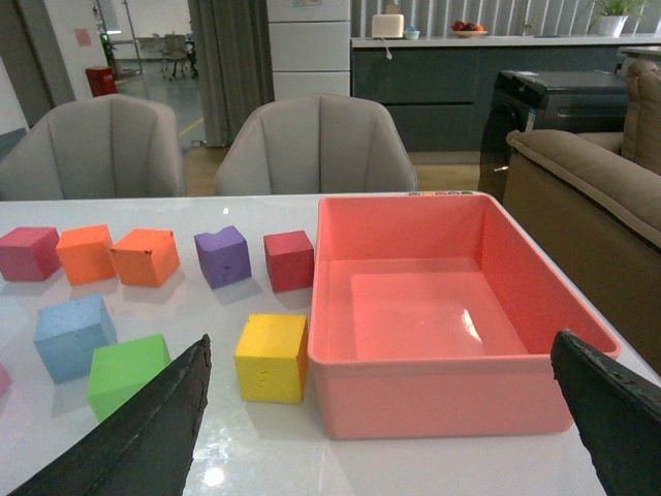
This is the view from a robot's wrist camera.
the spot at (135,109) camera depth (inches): 40.2
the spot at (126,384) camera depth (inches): 13.7
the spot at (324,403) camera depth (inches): 13.6
